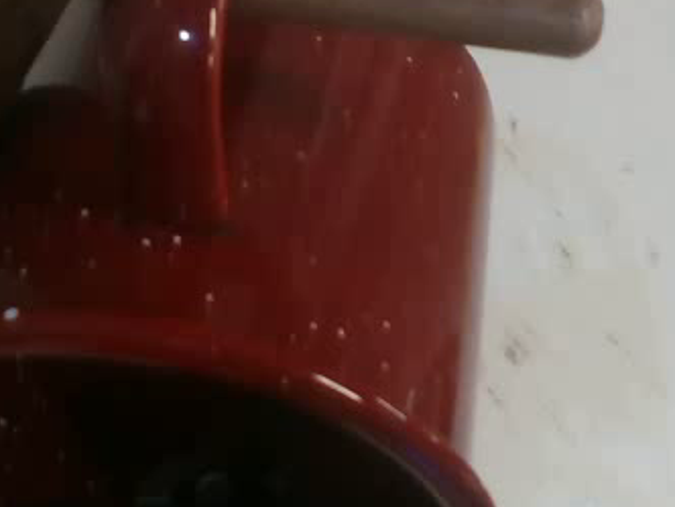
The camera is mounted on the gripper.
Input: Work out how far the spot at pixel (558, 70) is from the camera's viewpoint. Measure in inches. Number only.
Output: 15.8
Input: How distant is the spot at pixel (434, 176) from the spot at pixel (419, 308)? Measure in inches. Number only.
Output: 1.0
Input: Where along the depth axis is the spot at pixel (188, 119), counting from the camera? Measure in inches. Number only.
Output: 5.7
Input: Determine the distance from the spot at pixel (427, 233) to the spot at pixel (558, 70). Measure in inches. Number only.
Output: 9.4
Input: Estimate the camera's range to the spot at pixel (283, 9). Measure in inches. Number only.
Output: 5.8
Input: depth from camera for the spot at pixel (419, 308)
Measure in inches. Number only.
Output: 6.6
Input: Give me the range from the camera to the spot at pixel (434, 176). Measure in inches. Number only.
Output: 7.2
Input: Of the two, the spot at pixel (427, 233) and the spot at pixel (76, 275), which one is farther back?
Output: spot at pixel (427, 233)
